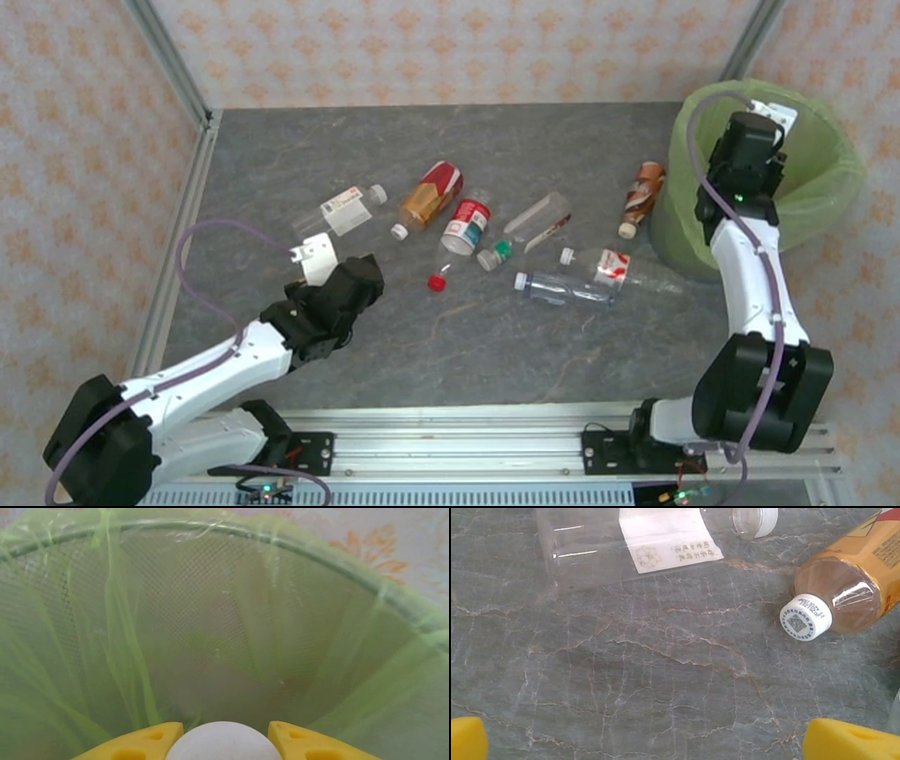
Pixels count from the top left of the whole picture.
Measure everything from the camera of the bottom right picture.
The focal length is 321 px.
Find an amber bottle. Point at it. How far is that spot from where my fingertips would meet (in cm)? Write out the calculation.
Where the fingertips would meet: at (644, 734), depth: about 9.4 cm
Amber bottle: at (856, 578), depth: about 21.6 cm
Forward = object depth - fingertip depth = 21.6 - 9.4 = 12.2 cm
Right of the fingertips: about 14.6 cm
Down from the fingertips: about -6.0 cm
Straight-line distance = sqrt(forward^2 + right^2 + down^2) = sqrt(12.2^2 + 14.6^2 + (-6.0)^2) = 19.9 cm
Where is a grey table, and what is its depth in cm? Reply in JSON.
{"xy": [628, 681], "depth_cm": 21.9}
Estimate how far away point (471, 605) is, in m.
0.23
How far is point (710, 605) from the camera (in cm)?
25.8
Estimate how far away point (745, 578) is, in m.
0.28
